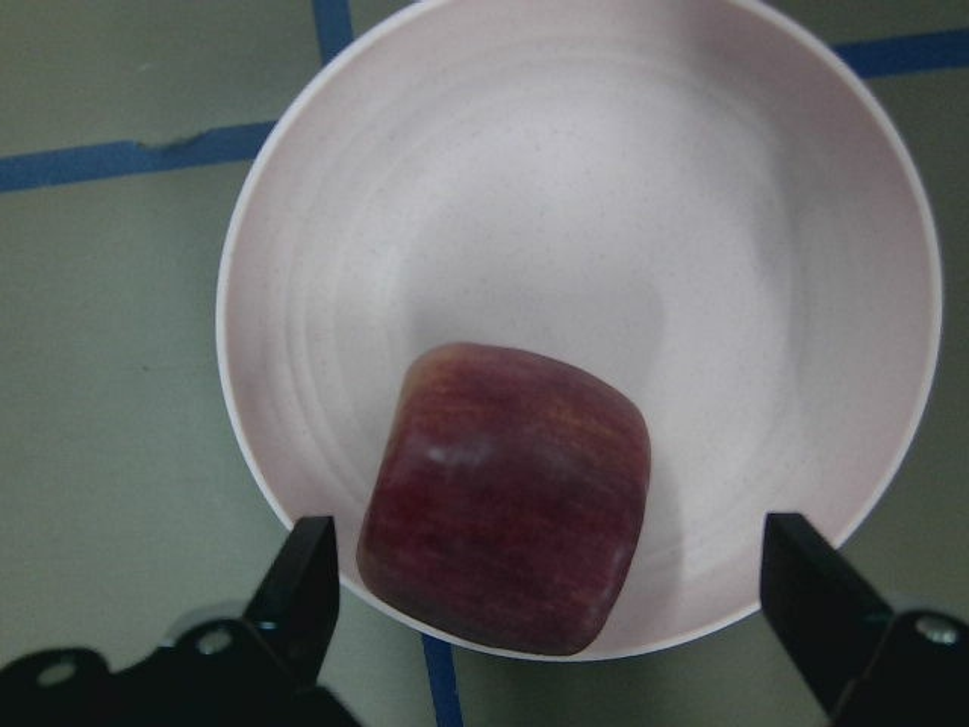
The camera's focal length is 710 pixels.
Input: Please estimate the fingertips' distance from the apple at column 503, row 523. Reply in plain English.
Output: About 0.6 inches straight-line.
Input: how far should the hand go to the side and up or down to be in front of the bowl at column 657, row 196
Reply in plain English.
Output: The move is 1.3 inches to the right and 2.9 inches up.
Input: How much approach distance remains between the fingertips and the bowl at column 657, row 196? Reply in plain English.
Output: About 2.4 inches.
